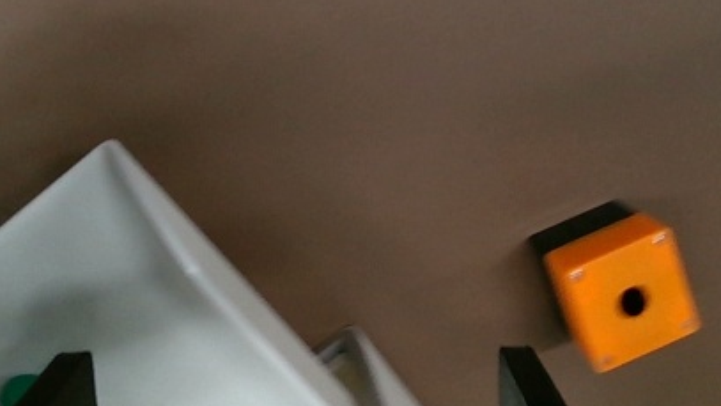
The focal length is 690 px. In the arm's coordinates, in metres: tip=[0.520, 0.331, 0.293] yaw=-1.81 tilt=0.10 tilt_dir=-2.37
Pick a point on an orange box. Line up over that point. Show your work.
Orange box: pixel (612, 261)
Going straight down, the gripper lands at: (283, 125)
Error right in the picture ≈ 0.203 m
Error up in the picture ≈ -0.081 m
Picture right, in the arm's axes = (cos(yaw), sin(yaw)) = (cos(-1.81), sin(-1.81)) = (-0.237, -0.972)
Picture up, in the arm's axes = (-sin(yaw), cos(yaw)) = (0.972, -0.237)
Move = error right × picture right + error up × picture up = 0.203 × (-0.237, -0.972) + (-0.081) × (0.972, -0.237) = (-0.127, -0.178) m
Goal = tip + move = (0.520, 0.331) + (-0.127, -0.178) = (0.393, 0.153) m
Distance to move = √((-0.127)² + (-0.178)²) = 0.219 m
Already lined up (within 0.02 m)? 0.219 ≥ 0.02, so no
